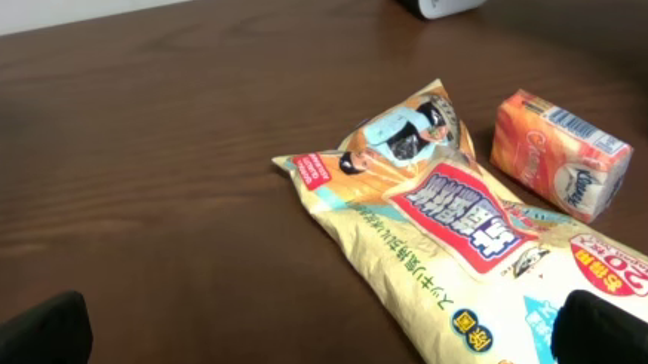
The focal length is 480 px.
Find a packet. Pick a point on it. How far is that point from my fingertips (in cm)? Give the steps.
Where the fingertips would meet: pixel (310, 320), depth ~ 9.5 cm
Packet: pixel (567, 158), depth ~ 26.9 cm
Ahead = object depth - fingertip depth = 26.9 - 9.5 = 17.4 cm
Right of the fingertips ~ 14.2 cm
Down from the fingertips ~ -2.9 cm
Straight-line distance = sqrt(ahead**2 + right**2 + down**2) = sqrt(17.4**2 + 14.2**2 + (-2.9)**2) = 22.6 cm
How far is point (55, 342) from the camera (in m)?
0.08
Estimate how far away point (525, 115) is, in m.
0.29
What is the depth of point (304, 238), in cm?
29.6
